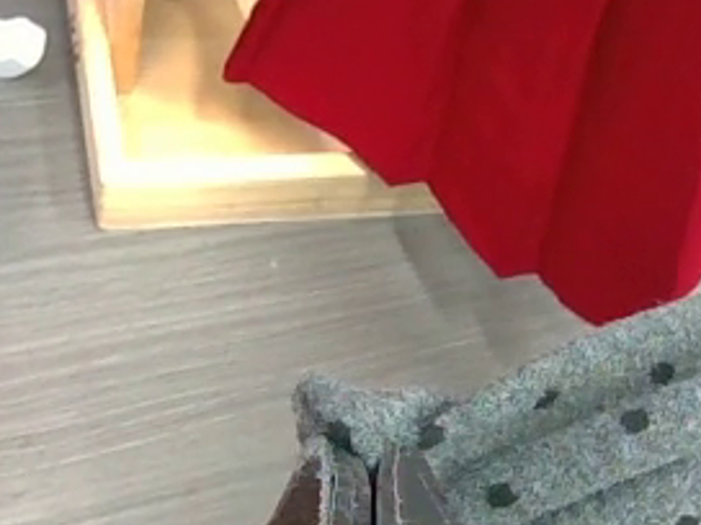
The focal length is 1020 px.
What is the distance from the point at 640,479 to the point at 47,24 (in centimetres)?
58.8

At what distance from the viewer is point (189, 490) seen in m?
0.539

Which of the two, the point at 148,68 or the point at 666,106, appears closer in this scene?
the point at 666,106

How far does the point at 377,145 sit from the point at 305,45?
0.072 meters

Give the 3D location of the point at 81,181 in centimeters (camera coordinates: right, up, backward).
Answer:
(-15.9, 4.7, -61.1)

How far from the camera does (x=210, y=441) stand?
0.555 meters

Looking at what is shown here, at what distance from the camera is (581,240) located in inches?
19.72

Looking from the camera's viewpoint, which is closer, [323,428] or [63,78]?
[323,428]

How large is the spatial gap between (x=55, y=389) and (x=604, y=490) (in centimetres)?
44.6

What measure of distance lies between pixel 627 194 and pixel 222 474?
0.852ft

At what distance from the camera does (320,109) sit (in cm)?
59.2

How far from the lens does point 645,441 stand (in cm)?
14.8

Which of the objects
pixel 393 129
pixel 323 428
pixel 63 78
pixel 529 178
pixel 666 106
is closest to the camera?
pixel 323 428

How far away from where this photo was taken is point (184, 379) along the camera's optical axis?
0.568m

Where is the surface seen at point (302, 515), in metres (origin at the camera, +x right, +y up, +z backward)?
(-0.005, -0.027, -0.106)

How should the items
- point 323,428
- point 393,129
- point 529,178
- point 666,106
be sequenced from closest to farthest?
point 323,428 < point 666,106 < point 529,178 < point 393,129

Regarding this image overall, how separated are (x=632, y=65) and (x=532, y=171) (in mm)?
91

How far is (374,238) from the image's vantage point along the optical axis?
0.647m

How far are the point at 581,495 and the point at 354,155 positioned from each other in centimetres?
47.6

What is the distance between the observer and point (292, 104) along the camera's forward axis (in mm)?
597

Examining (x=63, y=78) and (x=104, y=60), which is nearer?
(x=104, y=60)

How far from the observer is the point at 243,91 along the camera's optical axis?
667 mm

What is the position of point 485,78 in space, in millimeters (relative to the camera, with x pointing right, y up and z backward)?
(68, 92, -513)
